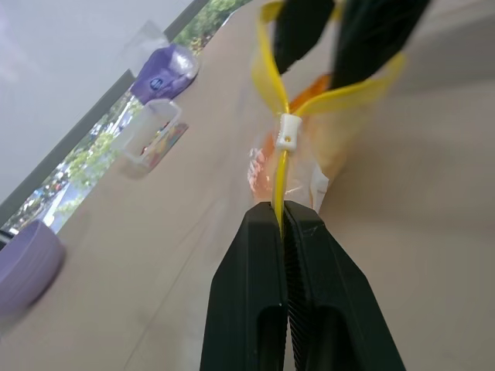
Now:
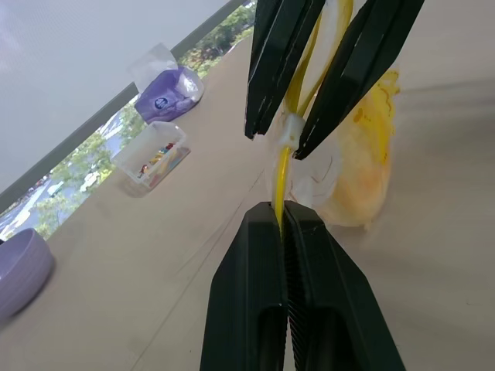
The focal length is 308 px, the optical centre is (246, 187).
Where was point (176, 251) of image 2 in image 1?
[177, 225]
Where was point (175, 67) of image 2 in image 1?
[167, 45]
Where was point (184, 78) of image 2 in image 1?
[177, 55]
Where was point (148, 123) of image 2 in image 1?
[144, 104]
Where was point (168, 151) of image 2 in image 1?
[164, 129]
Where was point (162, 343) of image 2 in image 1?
[165, 316]
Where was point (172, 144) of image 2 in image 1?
[168, 122]
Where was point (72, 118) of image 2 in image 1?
[73, 111]
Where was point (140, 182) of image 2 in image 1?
[139, 162]
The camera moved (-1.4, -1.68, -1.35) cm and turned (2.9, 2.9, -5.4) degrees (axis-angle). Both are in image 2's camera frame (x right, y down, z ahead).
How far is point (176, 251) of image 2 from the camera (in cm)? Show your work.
In image 1: (177, 225)
Lens distortion: small
With the camera's turn undone = (177, 225) rotated by (-2.9, -2.9, 5.4) degrees = (156, 234)
Parallax in x = 156 - 176 = -20 px
Pixels from centre = 156 - 246 = -90 px
Depth = (focal length * move right - pixels from centre * move ahead) / parallax = (308 * (-1.4) - (-90) * (-1.35)) / (-20) = (-431.2 - 121.5) / (-20) = -552.7 / (-20) = 27.6 cm
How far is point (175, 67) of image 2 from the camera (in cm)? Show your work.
In image 1: (167, 45)
Lens distortion: small
With the camera's turn undone = (167, 45) rotated by (-2.9, -2.9, 5.4) degrees = (165, 54)
Parallax in y = 54 - 67 = -13 px
Pixels from centre = 54 - 187 = -133 px
Depth = (focal length * move down - pixels from centre * move ahead) / parallax = (308 * (-1.68) - (-133) * (-1.35)) / (-13) = (-517.44 - 179.55) / (-13) = -696.99 / (-13) = 53.6 cm
